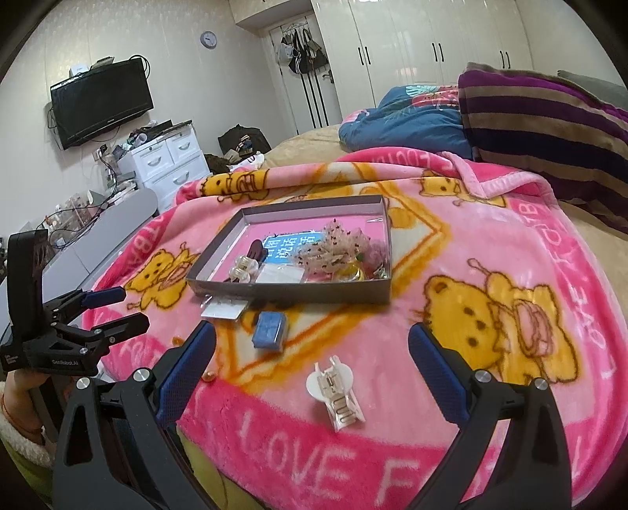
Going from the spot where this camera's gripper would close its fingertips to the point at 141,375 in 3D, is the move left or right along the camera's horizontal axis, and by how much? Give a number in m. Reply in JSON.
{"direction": "left", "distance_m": 0.063}

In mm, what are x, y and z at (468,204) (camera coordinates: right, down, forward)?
(305, -107, 392)

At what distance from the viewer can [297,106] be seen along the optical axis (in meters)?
2.937

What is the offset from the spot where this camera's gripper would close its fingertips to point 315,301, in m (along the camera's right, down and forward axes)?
(0.002, 0.017, 0.171)

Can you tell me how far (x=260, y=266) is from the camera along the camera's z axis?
380 mm

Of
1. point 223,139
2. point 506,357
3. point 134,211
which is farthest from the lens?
point 223,139

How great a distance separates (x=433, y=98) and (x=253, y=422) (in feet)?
2.639

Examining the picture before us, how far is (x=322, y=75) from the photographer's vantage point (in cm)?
249.5

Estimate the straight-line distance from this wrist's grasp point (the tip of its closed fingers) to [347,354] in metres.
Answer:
0.129

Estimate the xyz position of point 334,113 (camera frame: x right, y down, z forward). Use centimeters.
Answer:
(29.9, -197.0, 281.9)

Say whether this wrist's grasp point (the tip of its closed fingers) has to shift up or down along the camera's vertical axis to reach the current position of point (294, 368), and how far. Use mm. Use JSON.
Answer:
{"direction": "down", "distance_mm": 80}

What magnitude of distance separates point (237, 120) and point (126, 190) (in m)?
1.647

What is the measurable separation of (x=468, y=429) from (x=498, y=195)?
53.6 cm

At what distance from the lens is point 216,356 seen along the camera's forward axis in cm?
26.7

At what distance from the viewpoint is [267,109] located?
8.868 ft

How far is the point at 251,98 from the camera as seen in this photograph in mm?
2384

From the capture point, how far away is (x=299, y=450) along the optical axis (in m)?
0.167

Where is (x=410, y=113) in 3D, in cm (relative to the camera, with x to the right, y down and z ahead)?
(28.0, -41.8, 55.8)

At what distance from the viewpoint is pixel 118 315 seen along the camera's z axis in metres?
0.348

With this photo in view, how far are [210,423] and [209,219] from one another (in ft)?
1.653

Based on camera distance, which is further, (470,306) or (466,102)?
(466,102)

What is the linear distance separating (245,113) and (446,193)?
2.676m

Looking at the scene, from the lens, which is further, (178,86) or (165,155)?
(178,86)

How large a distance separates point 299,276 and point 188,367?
9.64 inches

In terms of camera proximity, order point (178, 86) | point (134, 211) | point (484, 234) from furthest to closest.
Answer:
point (178, 86), point (134, 211), point (484, 234)

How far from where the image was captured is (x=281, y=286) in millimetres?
292

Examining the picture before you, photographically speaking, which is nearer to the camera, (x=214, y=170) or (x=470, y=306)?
(x=470, y=306)
